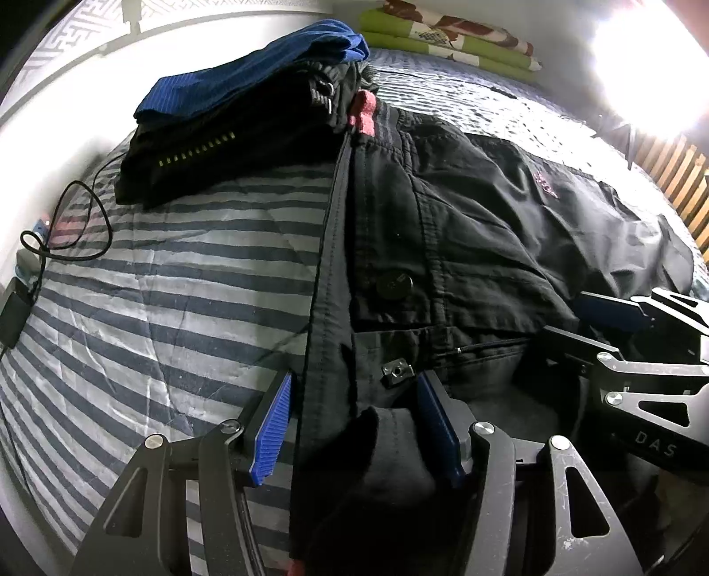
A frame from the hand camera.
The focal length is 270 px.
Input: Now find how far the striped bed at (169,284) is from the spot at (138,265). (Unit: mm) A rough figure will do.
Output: about 45 mm
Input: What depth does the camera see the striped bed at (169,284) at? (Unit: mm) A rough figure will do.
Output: about 149 mm
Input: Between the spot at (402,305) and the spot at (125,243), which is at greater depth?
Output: the spot at (125,243)
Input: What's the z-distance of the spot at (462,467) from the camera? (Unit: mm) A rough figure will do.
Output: about 62 mm
